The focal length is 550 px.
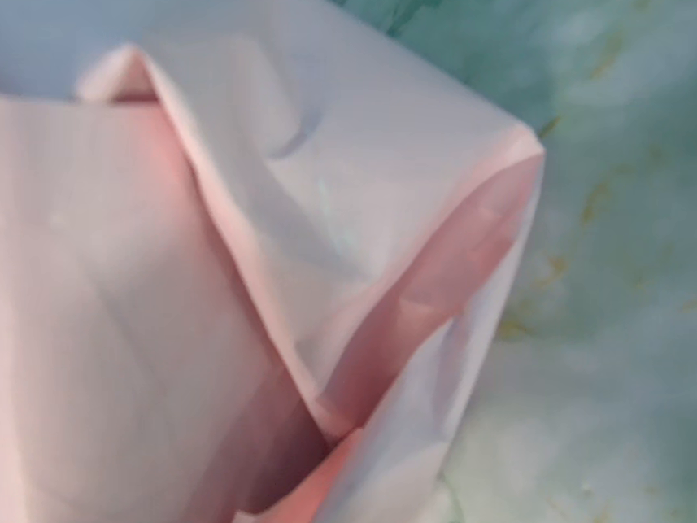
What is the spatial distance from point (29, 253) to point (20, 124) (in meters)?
0.013

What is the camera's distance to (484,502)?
0.116 metres

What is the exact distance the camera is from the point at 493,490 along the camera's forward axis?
11.4 centimetres

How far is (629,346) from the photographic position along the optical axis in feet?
0.311

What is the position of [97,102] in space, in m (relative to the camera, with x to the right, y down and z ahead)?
(-0.028, -0.017, 0.060)

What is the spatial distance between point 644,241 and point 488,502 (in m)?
0.056

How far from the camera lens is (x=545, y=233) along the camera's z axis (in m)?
0.103

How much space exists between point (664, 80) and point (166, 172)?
72mm

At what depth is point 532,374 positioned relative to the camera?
10.6cm

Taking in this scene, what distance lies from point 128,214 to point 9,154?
1.4 centimetres

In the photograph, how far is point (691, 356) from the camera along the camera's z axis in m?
0.089

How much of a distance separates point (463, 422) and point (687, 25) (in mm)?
72

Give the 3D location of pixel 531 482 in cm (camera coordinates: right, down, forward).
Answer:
(3.4, 4.0, 10.8)

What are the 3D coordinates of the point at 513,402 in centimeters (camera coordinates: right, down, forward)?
(3.1, 2.6, 10.9)

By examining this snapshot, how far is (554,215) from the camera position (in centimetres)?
10.1

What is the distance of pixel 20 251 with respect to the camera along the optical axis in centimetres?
5.6

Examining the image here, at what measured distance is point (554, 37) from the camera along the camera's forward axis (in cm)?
9.9
